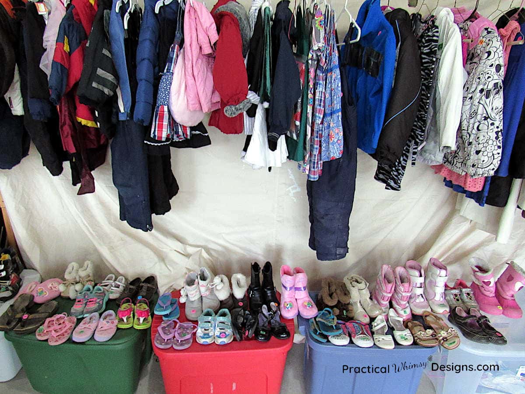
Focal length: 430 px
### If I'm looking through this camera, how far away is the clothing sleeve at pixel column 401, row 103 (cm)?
about 129.3 centimeters

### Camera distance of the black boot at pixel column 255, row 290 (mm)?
about 1642 millimeters

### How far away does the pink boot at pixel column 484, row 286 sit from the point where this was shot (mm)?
about 1655 millimeters

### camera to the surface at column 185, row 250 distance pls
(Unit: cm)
about 180.9 centimeters

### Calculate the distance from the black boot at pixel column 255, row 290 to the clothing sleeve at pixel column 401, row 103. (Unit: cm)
about 84.5 centimeters

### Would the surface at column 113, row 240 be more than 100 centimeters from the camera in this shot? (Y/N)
Y

